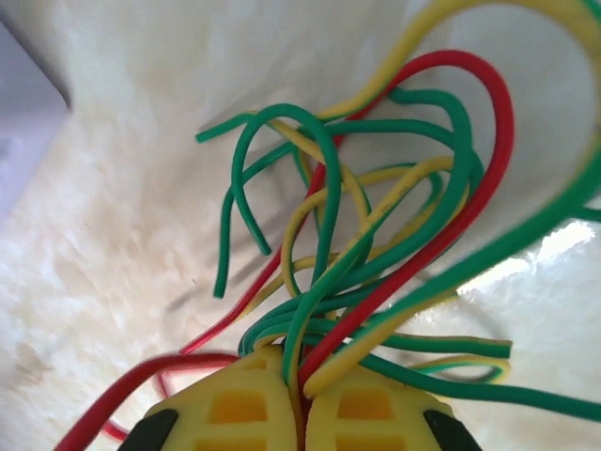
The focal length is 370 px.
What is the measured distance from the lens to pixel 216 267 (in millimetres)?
136

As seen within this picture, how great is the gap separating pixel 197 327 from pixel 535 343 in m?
0.122

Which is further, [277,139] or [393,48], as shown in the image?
[277,139]

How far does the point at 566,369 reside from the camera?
10.3cm

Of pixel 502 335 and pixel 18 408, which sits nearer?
pixel 502 335

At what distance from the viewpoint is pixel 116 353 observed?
188 millimetres

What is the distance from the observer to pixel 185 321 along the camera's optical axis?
15.7 centimetres

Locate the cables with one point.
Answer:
[353,251]

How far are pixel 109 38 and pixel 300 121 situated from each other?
0.070 meters

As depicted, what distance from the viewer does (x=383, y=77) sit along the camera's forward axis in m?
0.087

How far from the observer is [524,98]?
0.265 ft

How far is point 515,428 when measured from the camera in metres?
0.118

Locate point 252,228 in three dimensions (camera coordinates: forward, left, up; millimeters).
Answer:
(118, 15, 0)

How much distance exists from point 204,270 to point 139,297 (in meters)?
0.043

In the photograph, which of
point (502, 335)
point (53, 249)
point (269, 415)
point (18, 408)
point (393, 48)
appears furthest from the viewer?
point (18, 408)

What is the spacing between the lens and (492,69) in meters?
0.078

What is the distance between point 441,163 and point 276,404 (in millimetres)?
62

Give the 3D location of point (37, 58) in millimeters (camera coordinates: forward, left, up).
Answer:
(126, 91, 59)
